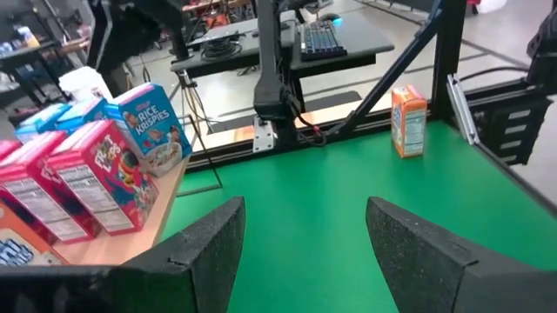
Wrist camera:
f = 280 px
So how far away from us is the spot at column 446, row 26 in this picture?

52.9 centimetres.

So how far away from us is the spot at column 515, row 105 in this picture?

62.6 centimetres.

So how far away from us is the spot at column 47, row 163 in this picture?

28.5 centimetres.

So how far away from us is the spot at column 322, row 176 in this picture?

57.4 centimetres.

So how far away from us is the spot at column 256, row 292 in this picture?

40.5 centimetres.

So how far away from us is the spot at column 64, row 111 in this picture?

41.1 centimetres.

